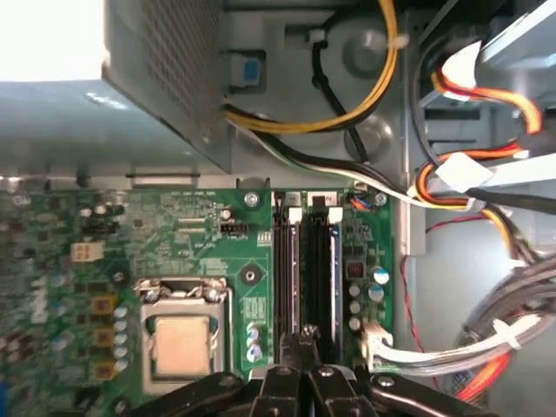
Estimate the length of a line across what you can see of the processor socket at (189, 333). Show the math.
Real span ≈ 5.0 cm
Opposite edges: (141, 337), (231, 331)
Span in pixels = √((231 - 141)² + (337 - 331)²) = 90 px
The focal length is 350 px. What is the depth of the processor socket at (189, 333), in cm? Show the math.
Distance = focal length · real span / span in pixels = 350 · 5.0 / 90 = 19.4 cm
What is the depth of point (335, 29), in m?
0.204
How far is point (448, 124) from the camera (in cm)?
19.9
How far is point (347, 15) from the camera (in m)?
0.202
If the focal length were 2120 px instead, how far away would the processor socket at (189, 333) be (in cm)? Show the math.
Distance = focal length · real span / span in pixels = 2120 · 5.0 / 90 = 117.8 cm
